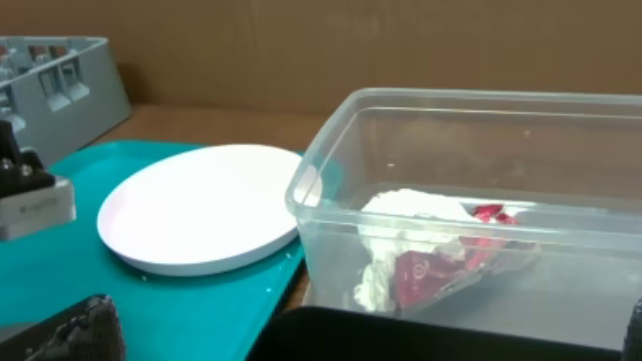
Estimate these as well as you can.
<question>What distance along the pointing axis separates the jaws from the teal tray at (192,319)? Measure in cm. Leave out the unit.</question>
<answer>19.5</answer>
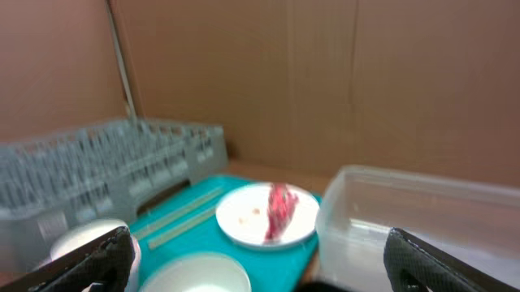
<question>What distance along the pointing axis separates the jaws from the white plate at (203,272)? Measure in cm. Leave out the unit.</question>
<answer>16.2</answer>
